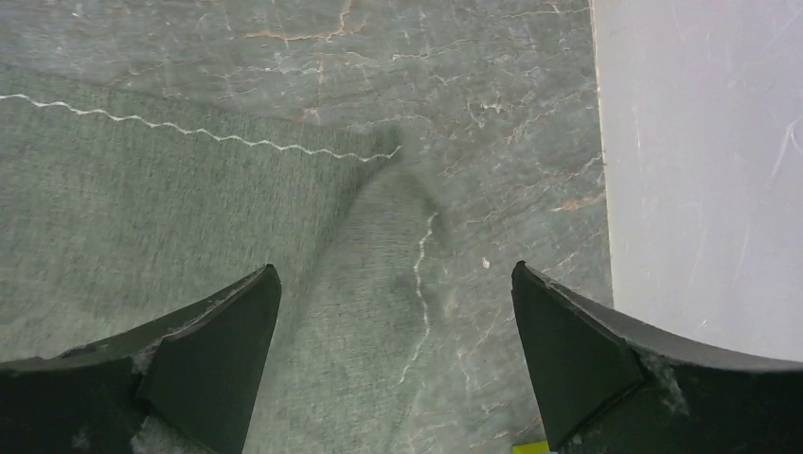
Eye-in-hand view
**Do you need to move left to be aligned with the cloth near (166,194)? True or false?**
True.

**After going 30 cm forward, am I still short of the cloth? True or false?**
False.

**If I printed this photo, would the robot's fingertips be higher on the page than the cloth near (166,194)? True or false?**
False.

